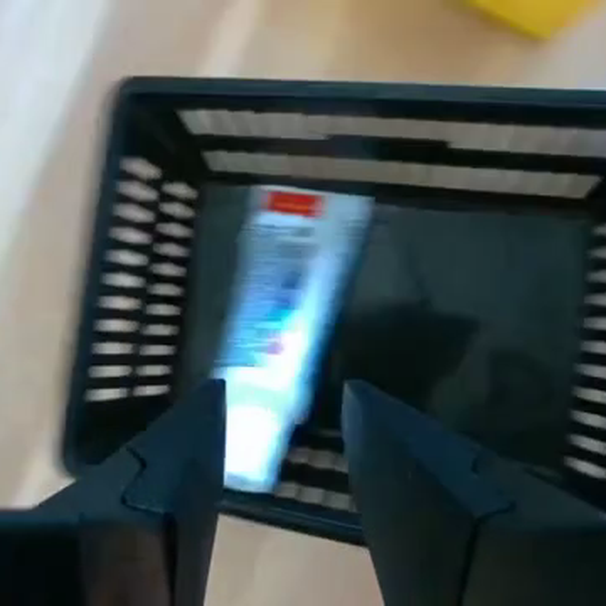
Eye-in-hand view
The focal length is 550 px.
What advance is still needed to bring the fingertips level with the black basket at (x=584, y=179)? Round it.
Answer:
about 6 centimeters
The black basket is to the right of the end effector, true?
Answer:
yep
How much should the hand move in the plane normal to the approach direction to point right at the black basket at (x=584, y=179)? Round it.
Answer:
right 9 centimeters, up 4 centimeters
